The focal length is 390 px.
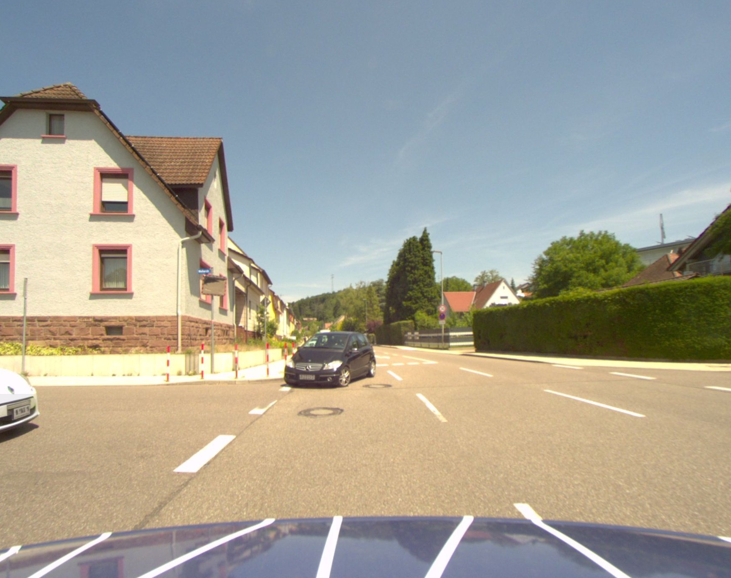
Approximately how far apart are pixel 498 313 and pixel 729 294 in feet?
33.4

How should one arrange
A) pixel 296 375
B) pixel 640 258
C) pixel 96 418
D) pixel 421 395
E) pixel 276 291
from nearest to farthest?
pixel 96 418 → pixel 421 395 → pixel 296 375 → pixel 276 291 → pixel 640 258

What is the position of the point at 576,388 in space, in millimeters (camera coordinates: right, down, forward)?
(5167, 2491, 9783)

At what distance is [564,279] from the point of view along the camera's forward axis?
61.0m

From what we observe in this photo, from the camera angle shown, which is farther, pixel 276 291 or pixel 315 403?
pixel 276 291

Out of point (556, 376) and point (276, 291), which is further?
point (276, 291)

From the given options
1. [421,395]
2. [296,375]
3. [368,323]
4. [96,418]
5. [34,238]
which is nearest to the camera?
[96,418]

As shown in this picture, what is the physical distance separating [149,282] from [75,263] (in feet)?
8.56

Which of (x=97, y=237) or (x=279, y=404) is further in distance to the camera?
(x=97, y=237)

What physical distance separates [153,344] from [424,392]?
9552 mm

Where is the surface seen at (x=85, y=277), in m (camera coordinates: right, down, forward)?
(-9.85, -0.37, 12.91)

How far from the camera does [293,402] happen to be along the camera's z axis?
8.82 m

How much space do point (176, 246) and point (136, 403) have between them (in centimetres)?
692

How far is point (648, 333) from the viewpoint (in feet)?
49.5

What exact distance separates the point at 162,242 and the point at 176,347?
376 cm

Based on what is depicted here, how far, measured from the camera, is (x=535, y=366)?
15204 mm

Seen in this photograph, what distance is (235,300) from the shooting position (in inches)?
872

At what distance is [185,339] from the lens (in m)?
13.1

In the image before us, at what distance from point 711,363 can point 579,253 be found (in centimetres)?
4915

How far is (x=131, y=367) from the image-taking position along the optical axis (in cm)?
1187

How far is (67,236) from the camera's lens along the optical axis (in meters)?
13.0

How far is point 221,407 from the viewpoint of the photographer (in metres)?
7.88

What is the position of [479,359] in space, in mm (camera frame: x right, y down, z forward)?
(5682, 3633, 19856)
